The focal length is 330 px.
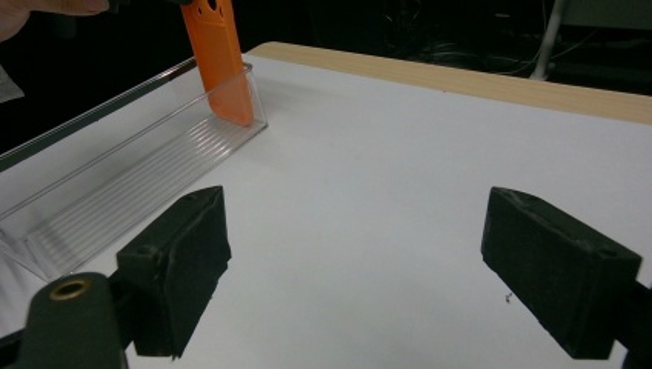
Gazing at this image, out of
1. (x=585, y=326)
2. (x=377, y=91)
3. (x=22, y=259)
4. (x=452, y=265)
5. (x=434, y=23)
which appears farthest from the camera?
(x=434, y=23)

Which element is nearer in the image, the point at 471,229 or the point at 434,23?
the point at 471,229

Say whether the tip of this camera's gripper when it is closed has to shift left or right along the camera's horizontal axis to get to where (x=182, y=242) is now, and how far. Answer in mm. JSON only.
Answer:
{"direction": "left", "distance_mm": 39}

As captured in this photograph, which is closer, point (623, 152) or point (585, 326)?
point (585, 326)

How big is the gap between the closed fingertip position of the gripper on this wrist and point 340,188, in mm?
183

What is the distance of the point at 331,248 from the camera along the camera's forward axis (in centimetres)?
25.1

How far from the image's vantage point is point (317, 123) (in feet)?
1.234

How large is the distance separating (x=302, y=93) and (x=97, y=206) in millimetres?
263

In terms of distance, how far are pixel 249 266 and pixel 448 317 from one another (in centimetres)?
14.1

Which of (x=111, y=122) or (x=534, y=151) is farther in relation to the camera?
(x=111, y=122)

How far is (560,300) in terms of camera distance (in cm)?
7.0

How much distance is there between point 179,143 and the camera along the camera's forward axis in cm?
39.0

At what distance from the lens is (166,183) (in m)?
0.339

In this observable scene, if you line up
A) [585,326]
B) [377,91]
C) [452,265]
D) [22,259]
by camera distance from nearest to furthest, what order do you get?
[585,326], [452,265], [22,259], [377,91]

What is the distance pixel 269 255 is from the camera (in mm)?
254

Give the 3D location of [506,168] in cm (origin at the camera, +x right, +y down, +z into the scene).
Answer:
(15.3, -1.4, 27.9)

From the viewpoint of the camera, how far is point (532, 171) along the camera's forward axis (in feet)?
0.891

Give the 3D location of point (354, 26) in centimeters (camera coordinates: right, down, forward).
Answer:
(14.0, -73.6, 154.7)

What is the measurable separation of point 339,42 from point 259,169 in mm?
1429

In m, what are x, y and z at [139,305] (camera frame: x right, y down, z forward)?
(-0.037, 0.024, 0.066)

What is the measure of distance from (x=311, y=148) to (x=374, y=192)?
0.307 feet

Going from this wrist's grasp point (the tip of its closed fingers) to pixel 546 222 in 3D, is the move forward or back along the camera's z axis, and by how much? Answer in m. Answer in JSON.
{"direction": "back", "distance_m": 0.038}

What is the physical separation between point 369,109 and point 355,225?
0.168 metres

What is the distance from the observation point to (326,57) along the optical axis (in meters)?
0.545

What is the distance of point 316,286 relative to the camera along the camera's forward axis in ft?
0.753

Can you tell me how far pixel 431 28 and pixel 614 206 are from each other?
1906 mm

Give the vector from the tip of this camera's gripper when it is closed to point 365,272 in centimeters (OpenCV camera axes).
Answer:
(1.9, 5.3, 11.9)
